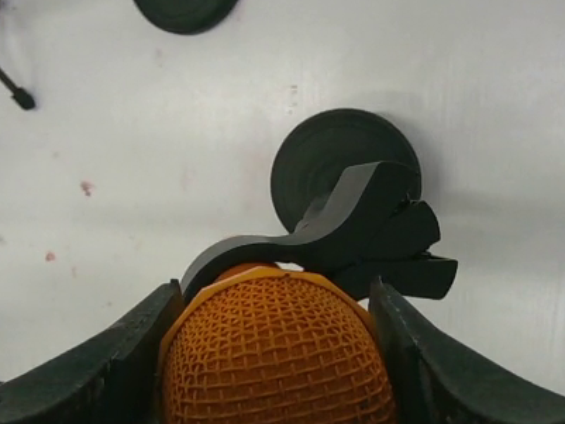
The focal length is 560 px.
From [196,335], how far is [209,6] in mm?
401

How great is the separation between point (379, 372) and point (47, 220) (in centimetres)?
54.5

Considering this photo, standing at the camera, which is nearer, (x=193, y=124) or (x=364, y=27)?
(x=364, y=27)

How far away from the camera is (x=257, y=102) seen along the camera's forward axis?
46.8 centimetres

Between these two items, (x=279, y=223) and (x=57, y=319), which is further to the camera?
(x=57, y=319)

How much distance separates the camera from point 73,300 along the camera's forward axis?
0.584 metres

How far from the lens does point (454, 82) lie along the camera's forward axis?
1.316 ft

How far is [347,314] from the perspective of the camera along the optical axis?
0.378 feet

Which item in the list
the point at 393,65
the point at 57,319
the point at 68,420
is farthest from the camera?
the point at 57,319

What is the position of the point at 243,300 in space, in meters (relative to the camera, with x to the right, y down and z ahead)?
(-0.008, 0.018, 0.114)

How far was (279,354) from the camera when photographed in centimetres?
10.4

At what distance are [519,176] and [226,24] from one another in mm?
266

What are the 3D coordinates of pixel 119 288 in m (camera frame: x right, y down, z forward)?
(-0.163, 0.076, 0.557)

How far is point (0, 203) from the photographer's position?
60.9 cm

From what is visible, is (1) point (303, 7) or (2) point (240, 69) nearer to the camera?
(1) point (303, 7)

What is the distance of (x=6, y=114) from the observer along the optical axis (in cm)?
58.6

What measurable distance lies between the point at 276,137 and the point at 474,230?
0.175m

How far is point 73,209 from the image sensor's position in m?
0.566

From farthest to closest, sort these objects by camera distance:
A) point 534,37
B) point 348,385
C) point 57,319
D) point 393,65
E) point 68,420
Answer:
point 57,319
point 393,65
point 534,37
point 348,385
point 68,420

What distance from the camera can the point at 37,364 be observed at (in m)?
0.621

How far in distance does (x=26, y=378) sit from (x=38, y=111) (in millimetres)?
538

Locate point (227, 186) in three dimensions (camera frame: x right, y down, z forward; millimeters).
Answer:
(-48, -22, 490)

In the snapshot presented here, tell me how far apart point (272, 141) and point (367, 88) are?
91 mm
